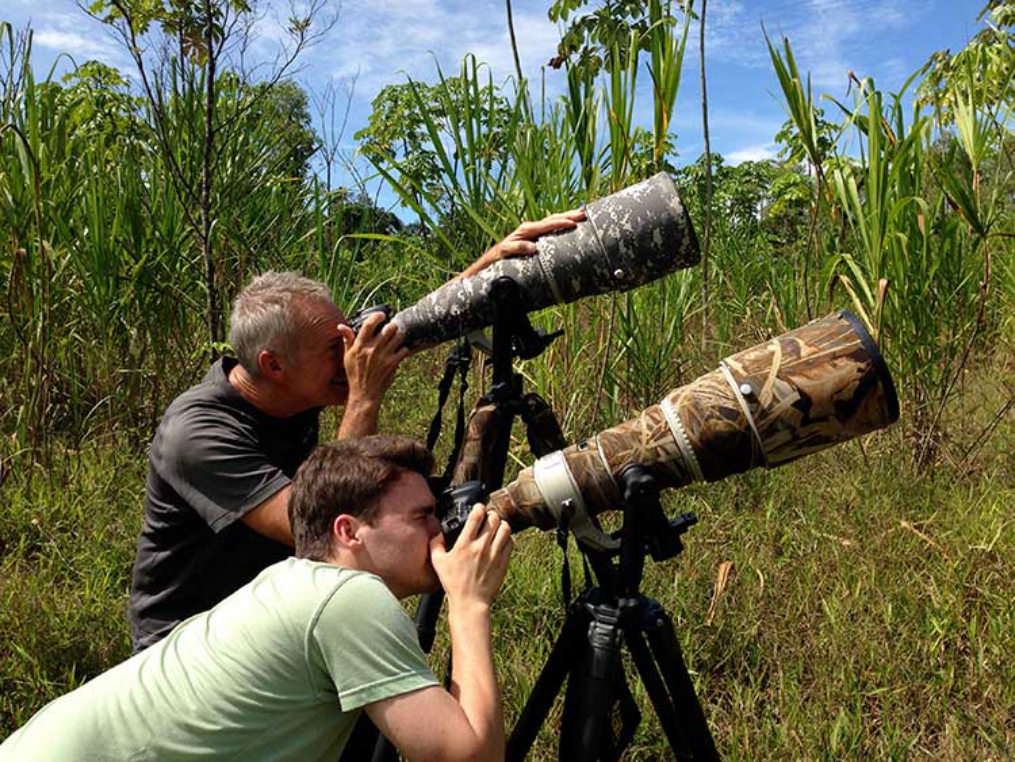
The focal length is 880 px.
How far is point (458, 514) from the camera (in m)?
1.479
